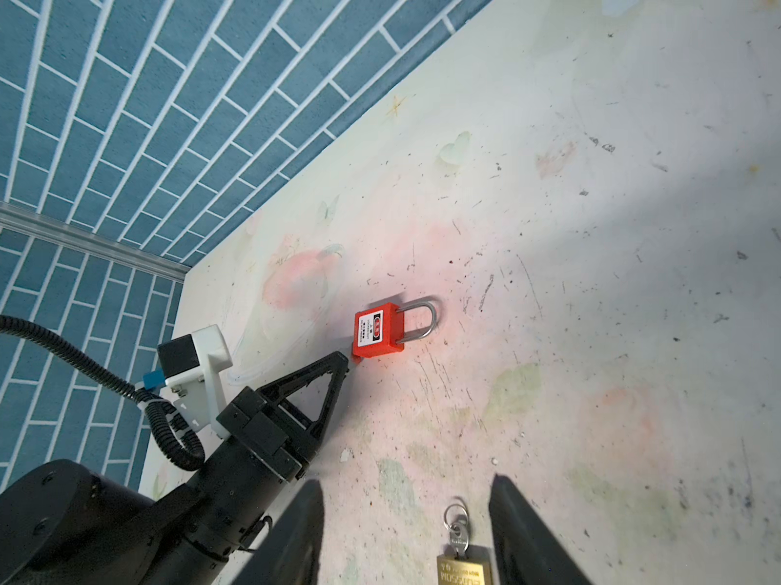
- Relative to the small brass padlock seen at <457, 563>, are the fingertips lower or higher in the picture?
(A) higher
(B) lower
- A
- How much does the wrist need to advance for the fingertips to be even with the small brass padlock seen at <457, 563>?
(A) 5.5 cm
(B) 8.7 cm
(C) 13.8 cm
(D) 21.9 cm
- A
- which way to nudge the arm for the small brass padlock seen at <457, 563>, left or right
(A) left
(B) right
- B
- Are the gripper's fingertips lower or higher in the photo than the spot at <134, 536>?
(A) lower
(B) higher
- B
